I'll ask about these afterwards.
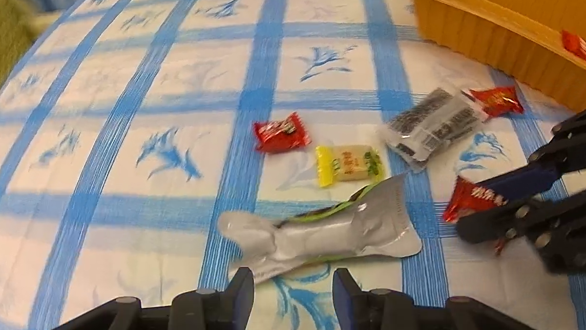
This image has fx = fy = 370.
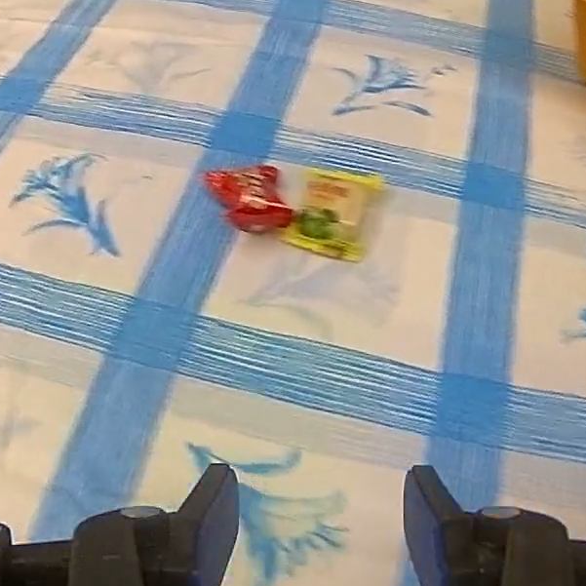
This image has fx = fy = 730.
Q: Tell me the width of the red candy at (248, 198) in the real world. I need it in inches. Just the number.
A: 1.0
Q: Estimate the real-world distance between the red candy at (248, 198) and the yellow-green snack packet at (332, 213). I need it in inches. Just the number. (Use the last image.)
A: 1.3
